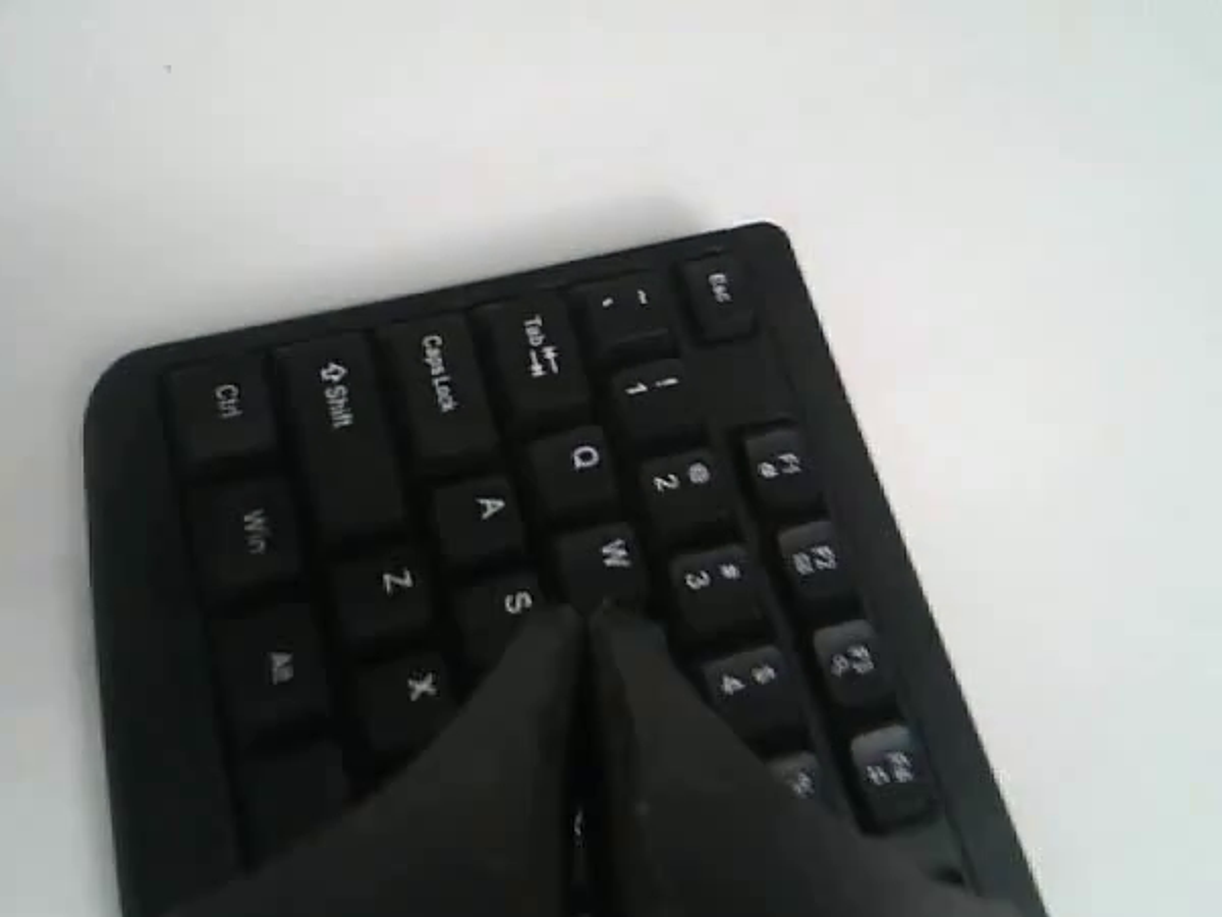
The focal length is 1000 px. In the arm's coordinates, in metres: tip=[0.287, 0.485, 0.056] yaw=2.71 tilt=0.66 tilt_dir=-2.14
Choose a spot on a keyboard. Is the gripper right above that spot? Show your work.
Keyboard: pixel (337, 500)
Where the gripper would land: (528, 740)
Error right in the picture ≈ -0.037 m
Error up in the picture ≈ 0.039 m
Picture right, in the arm's axes = (cos(yaw), sin(yaw)) = (cos(2.71), sin(2.71)) = (-0.908, 0.418)
Picture up, in the arm's axes = (-sin(yaw), cos(yaw)) = (-0.418, -0.908)
Move = error right * picture right + error up * picture up = -0.037 * (-0.908, 0.418) + 0.039 * (-0.418, -0.908) = (0.017, -0.051) m
Goal = tip + move = (0.287, 0.485) + (0.017, -0.051) = (0.304, 0.434) m
Distance to move = sqrt(0.017^2 + (-0.051)^2) = 0.054 m
Lined up (within 0.02 m)? 0.054 >= 0.02, so no
